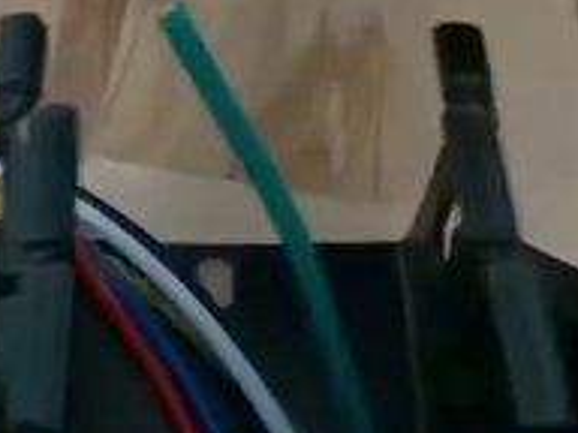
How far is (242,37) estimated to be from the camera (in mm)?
142

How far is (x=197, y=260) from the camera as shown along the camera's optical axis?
4.60 inches

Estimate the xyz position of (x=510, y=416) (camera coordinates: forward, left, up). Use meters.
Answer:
(0.092, -0.019, -0.017)

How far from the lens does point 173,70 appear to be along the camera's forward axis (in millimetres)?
138

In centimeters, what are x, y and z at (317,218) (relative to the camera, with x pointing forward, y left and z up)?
(12.9, -0.3, 0.0)

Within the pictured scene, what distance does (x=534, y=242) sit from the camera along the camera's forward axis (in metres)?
0.13

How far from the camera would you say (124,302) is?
0.360ft

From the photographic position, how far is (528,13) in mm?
151

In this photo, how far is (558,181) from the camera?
0.14 meters

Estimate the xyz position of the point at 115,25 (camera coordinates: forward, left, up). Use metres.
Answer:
(0.140, 0.026, 0.028)

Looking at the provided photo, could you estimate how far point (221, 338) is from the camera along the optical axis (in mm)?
108

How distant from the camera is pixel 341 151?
13.5cm
